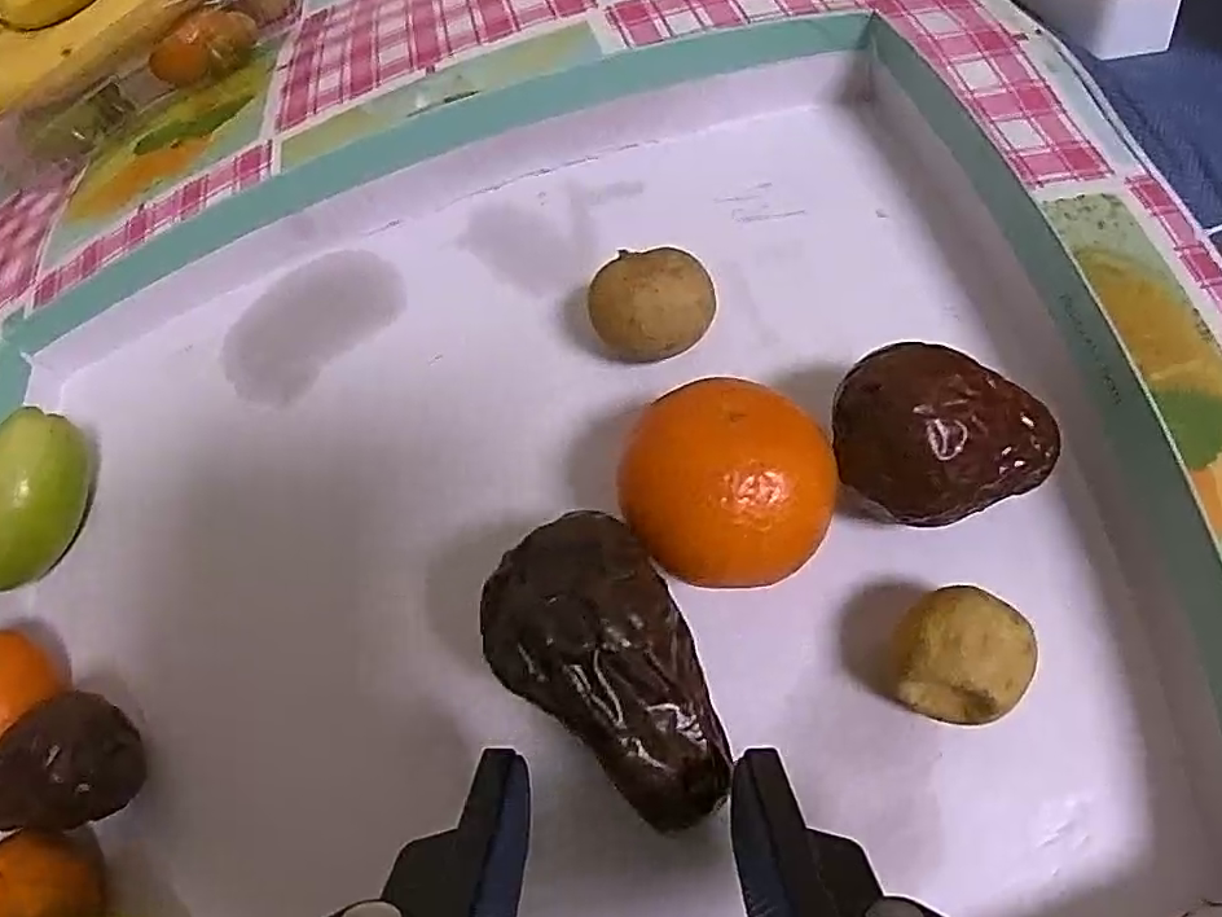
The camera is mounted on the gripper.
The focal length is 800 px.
1. What would you say the width of the longan seen at (x=650, y=305) is? (Unit: millimeters) Tell me briefly.
Around 27 millimetres across.
2. Nearer to camera: the longan seen at (x=650, y=305), or the tray seen at (x=1137, y=411)? Answer in a sentence.
The nearer one is the tray.
3. Which is closer to the camera if you compare the date seen at (x=55, y=762) and the apple seen at (x=26, y=499)? Tell me briefly.
Should be the date.
4. Estimate the true distance between the longan seen at (x=650, y=305) and the date seen at (x=55, y=762). (Unit: millimeters) Tell me briefly.
Somewhere around 162 millimetres.
